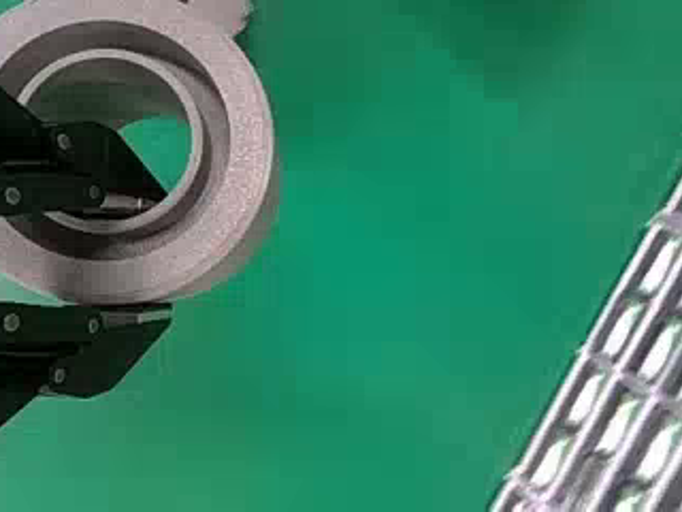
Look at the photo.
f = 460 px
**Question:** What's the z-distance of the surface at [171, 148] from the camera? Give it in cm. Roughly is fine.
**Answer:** around 32 cm

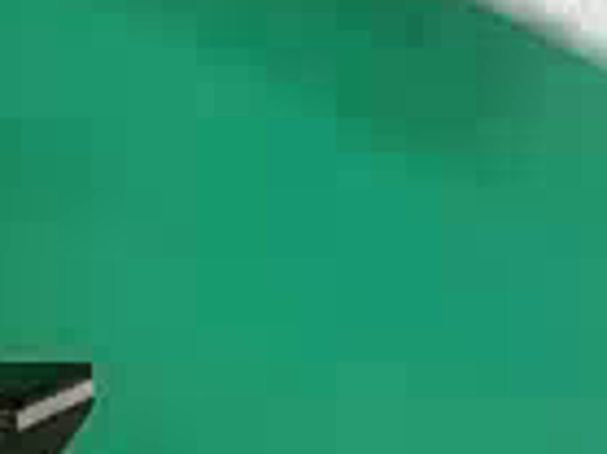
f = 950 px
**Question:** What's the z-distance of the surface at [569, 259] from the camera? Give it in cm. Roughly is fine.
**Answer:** around 45 cm

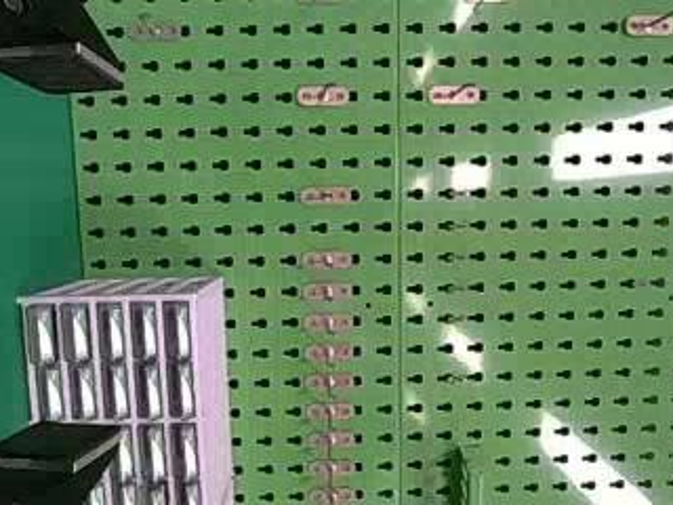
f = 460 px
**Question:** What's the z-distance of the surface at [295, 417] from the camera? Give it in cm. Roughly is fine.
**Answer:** around 75 cm

